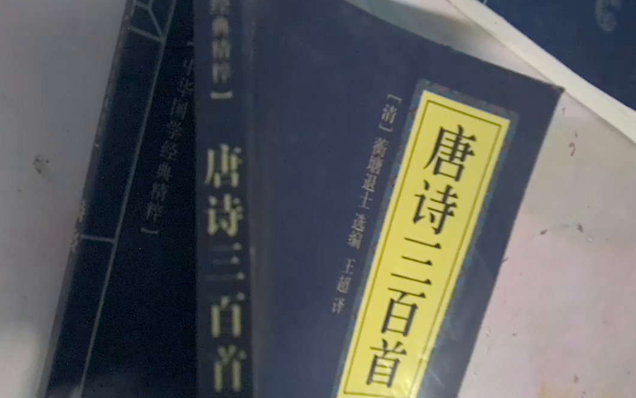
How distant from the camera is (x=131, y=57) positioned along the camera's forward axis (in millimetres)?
93

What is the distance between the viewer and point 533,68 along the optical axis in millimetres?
176

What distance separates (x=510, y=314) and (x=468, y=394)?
36mm

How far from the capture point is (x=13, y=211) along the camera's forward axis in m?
0.094

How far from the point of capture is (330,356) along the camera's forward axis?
0.120 metres

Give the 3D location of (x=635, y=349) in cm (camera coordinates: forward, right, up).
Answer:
(24.2, 15.1, -6.9)

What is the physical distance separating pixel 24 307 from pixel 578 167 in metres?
0.215

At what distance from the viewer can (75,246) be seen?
98 mm

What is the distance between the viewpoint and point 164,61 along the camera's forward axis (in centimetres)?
9.7

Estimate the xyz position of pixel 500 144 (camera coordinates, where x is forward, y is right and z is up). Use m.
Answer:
(0.130, 0.050, 0.015)

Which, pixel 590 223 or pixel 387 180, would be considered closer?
pixel 387 180

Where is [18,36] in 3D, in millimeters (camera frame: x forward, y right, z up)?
(89, -77, 39)

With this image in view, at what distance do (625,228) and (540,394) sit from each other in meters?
0.080

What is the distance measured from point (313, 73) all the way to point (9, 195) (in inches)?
3.40

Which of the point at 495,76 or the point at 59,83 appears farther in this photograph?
the point at 495,76

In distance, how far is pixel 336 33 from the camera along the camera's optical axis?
0.108m

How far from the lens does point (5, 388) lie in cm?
10.0

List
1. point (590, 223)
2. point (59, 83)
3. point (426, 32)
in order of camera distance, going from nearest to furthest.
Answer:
point (59, 83), point (426, 32), point (590, 223)

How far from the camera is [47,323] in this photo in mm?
103

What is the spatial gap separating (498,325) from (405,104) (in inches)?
4.55

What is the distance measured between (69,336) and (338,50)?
0.336 ft

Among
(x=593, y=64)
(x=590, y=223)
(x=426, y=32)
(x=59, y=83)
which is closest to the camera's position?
(x=59, y=83)

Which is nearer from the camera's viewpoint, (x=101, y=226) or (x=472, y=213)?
(x=101, y=226)
